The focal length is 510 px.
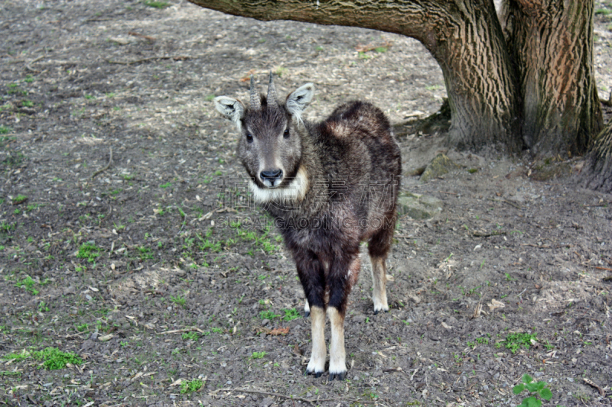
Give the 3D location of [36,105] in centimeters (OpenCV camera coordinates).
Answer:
(-503, -183, 952)

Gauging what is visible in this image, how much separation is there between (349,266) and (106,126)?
19.9 feet

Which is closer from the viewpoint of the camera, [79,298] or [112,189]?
[79,298]

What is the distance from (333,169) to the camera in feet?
16.0

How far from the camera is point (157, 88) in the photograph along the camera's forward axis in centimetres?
1007

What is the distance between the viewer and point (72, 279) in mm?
5965

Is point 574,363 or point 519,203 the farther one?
point 519,203

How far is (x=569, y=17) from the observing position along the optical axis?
21.3ft

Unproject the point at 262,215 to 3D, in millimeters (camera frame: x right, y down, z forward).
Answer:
(-609, 172, 7180)

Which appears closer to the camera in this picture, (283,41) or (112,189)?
(112,189)

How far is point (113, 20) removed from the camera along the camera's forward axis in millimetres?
12922

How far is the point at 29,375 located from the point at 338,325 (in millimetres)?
2766

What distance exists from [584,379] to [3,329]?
17.7 feet

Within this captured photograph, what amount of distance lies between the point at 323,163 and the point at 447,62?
132 inches

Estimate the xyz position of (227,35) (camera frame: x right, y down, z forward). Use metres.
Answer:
(-1.85, -3.96, 12.00)

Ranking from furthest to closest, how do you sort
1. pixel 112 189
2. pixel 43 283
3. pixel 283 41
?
1. pixel 283 41
2. pixel 112 189
3. pixel 43 283

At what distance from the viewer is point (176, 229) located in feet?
22.4

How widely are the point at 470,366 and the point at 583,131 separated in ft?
13.6

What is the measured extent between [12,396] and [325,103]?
685 cm

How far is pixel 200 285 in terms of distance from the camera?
19.7 ft

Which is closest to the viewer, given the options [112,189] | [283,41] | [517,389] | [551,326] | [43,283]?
[517,389]

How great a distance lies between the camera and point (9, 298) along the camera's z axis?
18.3ft

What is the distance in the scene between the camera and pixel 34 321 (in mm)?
5262
